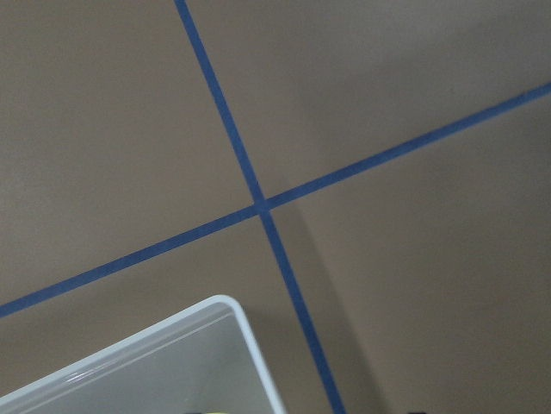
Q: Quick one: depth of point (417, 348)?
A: Maybe 337 mm.
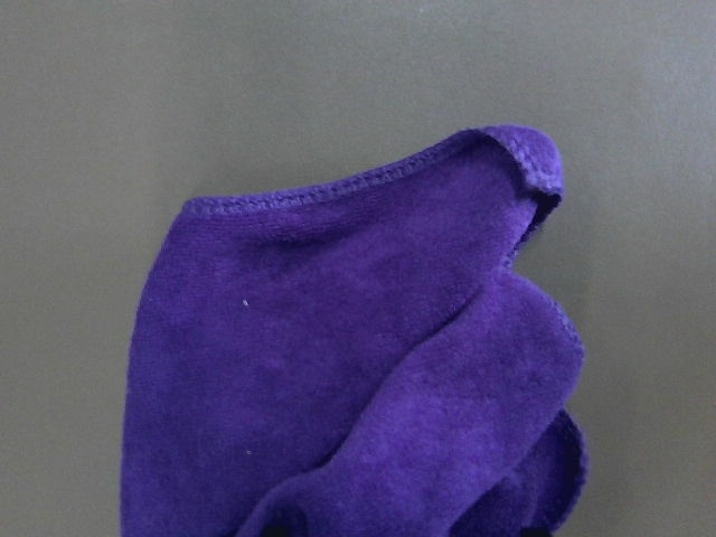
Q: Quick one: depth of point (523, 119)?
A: Maybe 173 mm.
